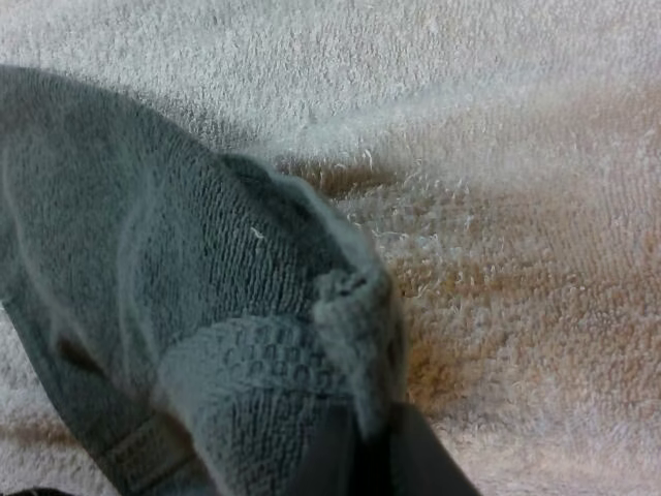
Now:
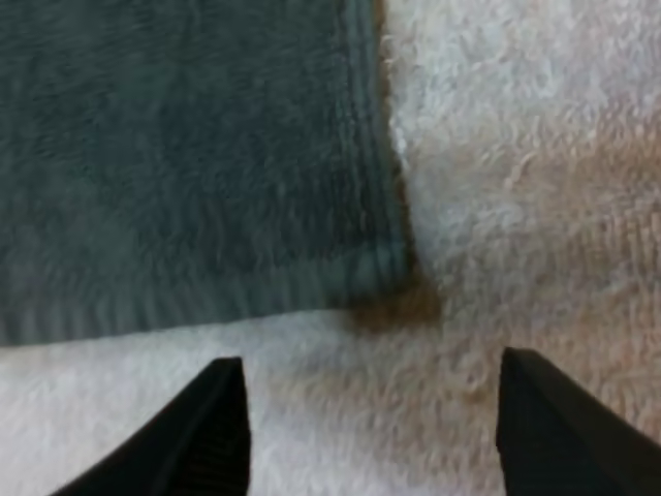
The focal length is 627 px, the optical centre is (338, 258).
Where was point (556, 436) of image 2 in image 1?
on the gripper
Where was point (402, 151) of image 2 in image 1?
[448, 442]
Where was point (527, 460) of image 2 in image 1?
on the gripper
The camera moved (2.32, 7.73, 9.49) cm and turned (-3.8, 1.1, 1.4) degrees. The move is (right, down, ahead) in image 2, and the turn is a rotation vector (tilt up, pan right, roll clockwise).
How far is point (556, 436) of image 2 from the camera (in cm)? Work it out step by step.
Match in image 1: it moves with the camera, so can't triangulate
Depth by eye ~ 9.6 cm
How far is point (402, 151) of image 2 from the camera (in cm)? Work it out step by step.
Match in image 1: (448, 442)
Lens distortion: small
Without the rotation = (448, 442) rotated by (3.8, -1.1, -1.4) degrees = (438, 395)
Disparity in y = 395 - 151 = 244 px
Pixels from centre = 395 - 258 = 137 px
Depth = (focal length * move down - pixels from centre * move ahead) / disparity = (627 * 7.73 - 137 * 9.49) / 244 = (4846.71 - 1300.13) / 244 = 3546.58 / 244 = 14.5 cm
